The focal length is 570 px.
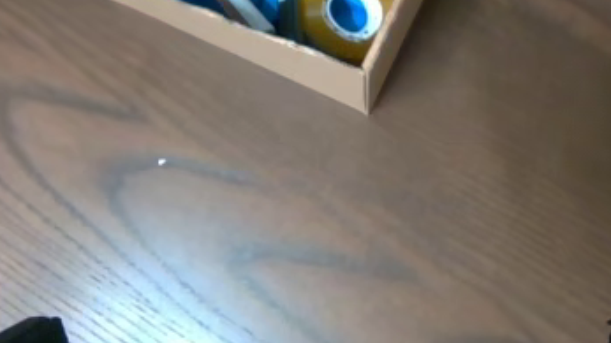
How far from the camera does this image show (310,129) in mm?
362

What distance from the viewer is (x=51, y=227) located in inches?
14.74

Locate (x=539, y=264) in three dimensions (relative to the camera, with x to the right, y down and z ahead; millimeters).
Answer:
(141, 56, 340)

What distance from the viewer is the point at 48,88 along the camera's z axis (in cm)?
38.4

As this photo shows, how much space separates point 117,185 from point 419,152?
0.194 meters

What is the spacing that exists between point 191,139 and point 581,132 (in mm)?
245

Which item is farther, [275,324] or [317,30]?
[275,324]

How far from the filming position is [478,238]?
0.345 metres

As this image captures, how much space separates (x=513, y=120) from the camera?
0.349m

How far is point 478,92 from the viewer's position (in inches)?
13.89

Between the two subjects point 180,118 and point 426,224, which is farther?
point 180,118

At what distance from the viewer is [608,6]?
0.349 m

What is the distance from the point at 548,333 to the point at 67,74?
0.345 meters

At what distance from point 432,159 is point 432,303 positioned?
3.44 inches

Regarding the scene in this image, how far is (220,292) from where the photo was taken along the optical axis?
35.9cm

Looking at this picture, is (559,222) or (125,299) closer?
(559,222)

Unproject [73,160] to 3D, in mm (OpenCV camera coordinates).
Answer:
(-150, -7, 377)

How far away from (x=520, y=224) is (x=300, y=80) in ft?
0.527

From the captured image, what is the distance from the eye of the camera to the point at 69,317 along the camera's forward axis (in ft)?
1.207

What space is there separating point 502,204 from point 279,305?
0.150 metres

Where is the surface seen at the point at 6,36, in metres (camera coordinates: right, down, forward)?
(-0.202, -0.092, 0.391)
